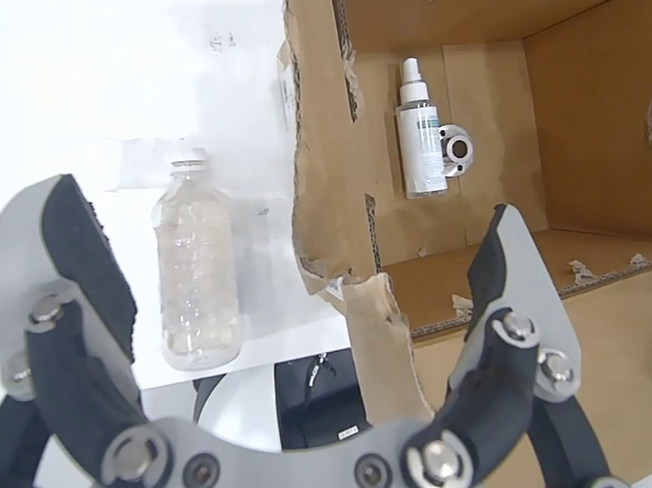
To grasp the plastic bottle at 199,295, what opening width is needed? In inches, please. 2.5 in
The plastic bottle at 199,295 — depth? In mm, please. 342 mm
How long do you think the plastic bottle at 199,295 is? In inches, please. 7.2 in
